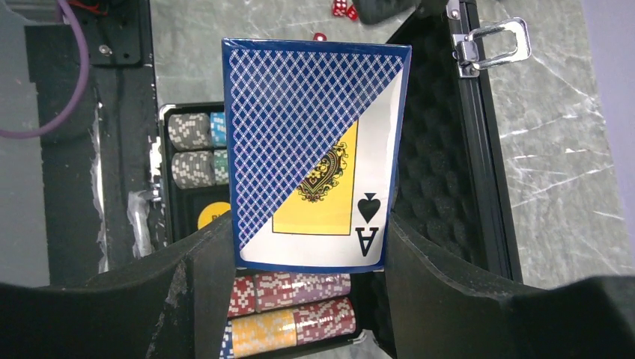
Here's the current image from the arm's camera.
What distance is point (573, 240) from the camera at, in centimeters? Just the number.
51.2

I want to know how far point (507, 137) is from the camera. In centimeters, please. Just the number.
50.2

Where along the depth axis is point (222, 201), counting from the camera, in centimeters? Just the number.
38.2

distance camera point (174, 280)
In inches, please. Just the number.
3.2

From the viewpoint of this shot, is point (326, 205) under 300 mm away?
Yes.

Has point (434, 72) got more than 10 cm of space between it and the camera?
Yes.

